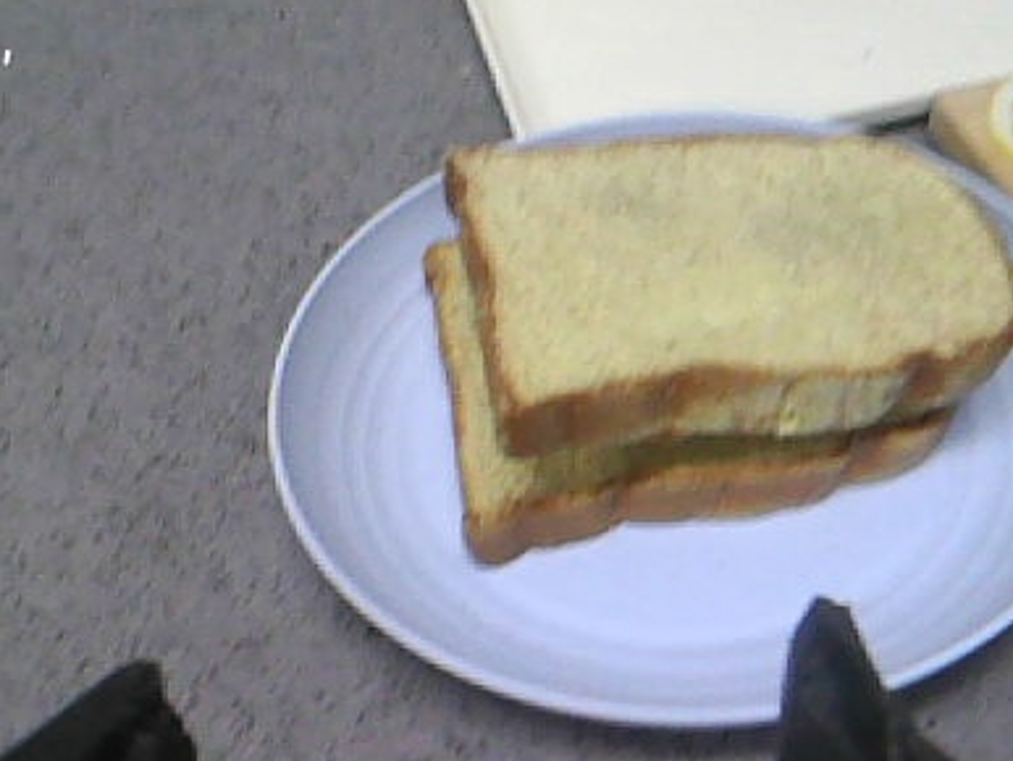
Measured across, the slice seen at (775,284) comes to 14 centimetres.
